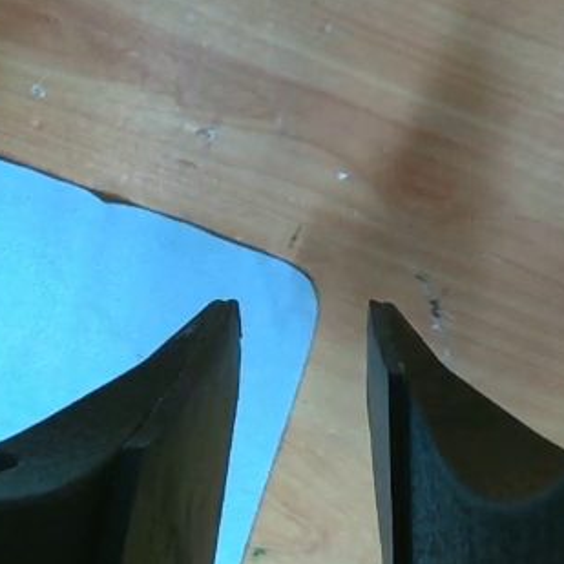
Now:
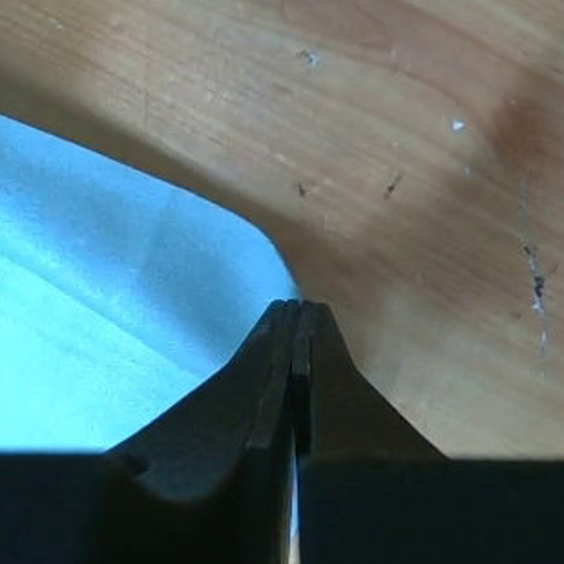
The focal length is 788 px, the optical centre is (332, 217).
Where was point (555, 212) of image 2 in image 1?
[438, 241]
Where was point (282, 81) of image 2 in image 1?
[187, 156]
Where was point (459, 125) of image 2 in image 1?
[343, 175]
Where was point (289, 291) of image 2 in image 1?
hidden
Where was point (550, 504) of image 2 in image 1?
on the gripper
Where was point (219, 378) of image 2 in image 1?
on the gripper
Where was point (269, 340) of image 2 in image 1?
on the gripper
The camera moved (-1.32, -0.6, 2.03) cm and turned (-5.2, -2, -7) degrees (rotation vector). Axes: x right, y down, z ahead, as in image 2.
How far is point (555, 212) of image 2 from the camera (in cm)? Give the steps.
In image 1: (438, 241)
Lens distortion: small
Without the rotation = (438, 241) rotated by (5.2, 2, 7) degrees = (467, 184)
Disparity in x = 467 - 555 = -88 px
Pixels from centre = 467 - 332 = 135 px
Depth = (focal length · move right - pixels from centre · move ahead) / disparity = (788 · (-1.32) - 135 · 2.03) / (-88) = (-1040.16 - 274.05) / (-88) = -1314.21 / (-88) = 14.9 cm
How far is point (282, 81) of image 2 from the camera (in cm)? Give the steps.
In image 1: (187, 156)
Lens distortion: small
Without the rotation = (187, 156) rotated by (5.2, 2, 7) degrees = (227, 68)
Disparity in x = 227 - 282 = -55 px
Pixels from centre = 227 - 332 = -105 px
Depth = (focal length · move right - pixels from centre · move ahead) / disparity = (788 · (-1.32) - (-105) · 2.03) / (-55) = (-1040.16 - (-213.15)) / (-55) = -827.01 / (-55) = 15.0 cm
